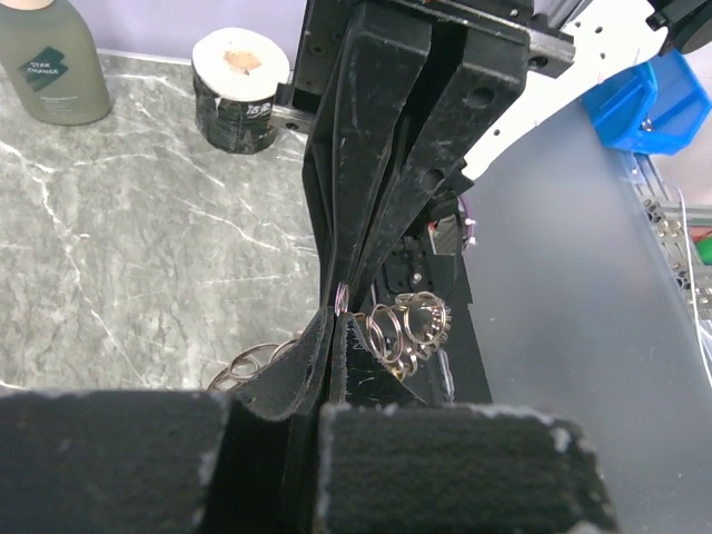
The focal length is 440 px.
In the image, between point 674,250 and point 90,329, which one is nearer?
point 90,329

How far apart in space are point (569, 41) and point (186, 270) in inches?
16.49

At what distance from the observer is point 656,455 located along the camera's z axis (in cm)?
53.3

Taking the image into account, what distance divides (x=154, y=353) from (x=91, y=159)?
23.6 cm

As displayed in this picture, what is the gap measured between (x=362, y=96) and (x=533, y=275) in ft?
1.748

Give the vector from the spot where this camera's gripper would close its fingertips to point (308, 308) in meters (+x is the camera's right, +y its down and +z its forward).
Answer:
(-0.045, 0.026, 0.335)

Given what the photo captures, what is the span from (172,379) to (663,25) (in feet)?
1.698

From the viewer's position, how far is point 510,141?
0.412 meters

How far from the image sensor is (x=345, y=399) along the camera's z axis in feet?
0.252

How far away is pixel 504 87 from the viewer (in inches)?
4.57

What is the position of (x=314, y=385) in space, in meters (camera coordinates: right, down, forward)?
(-0.008, 0.022, 0.084)

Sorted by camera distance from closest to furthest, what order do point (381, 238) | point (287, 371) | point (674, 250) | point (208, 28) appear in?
point (287, 371), point (381, 238), point (208, 28), point (674, 250)

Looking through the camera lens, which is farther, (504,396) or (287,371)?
(504,396)

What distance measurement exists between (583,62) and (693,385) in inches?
19.49

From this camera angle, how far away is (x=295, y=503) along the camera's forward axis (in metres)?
0.067

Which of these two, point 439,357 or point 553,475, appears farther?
point 439,357

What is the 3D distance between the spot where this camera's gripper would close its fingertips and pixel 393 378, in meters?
0.062

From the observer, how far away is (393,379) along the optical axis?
3.46 inches

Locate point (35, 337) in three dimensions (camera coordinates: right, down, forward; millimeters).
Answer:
(-294, 63, 397)

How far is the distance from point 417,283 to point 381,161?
0.395 m

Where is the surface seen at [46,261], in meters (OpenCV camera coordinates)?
(-0.305, -0.008, 0.426)

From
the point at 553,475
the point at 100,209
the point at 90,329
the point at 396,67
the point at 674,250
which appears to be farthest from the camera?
the point at 674,250

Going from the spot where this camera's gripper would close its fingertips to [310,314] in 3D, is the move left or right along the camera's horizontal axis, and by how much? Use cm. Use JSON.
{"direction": "left", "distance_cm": 4.2}

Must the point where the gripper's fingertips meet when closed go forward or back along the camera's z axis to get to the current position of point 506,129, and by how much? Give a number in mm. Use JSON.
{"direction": "forward", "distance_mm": 249}

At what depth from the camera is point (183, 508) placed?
30 mm

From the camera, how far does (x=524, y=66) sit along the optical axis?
116mm

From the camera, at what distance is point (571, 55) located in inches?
5.00
